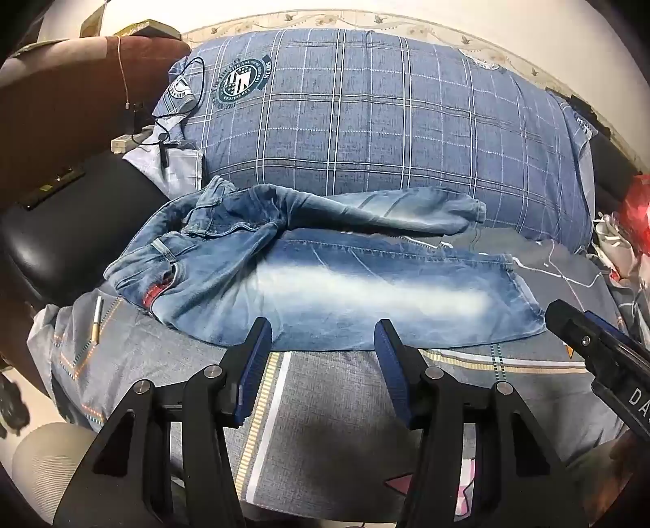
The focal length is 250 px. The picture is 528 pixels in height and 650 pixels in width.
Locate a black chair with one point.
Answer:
[61,228]

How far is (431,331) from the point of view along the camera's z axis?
0.749 feet

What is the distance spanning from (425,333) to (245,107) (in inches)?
22.14

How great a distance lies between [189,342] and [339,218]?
264mm

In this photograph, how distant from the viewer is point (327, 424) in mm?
165

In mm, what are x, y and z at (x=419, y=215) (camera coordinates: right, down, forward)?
(174, -90, 413)

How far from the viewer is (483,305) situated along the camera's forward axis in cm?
25.3

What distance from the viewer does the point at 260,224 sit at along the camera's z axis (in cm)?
35.3

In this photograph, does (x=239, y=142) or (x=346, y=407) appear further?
(x=239, y=142)

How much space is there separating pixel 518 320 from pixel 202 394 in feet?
1.073

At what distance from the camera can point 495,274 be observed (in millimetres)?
304

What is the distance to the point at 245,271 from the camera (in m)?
0.287

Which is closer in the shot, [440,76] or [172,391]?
[172,391]

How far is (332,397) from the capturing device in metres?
0.182

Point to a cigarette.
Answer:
[96,320]

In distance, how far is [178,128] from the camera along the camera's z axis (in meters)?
0.462

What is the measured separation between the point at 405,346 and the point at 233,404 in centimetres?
6.7

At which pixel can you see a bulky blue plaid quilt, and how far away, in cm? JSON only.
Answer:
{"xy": [365, 122], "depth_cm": 44.8}

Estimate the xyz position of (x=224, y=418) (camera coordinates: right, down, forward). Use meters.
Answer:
(-0.030, 0.047, 0.063)

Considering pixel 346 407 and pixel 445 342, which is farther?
pixel 445 342
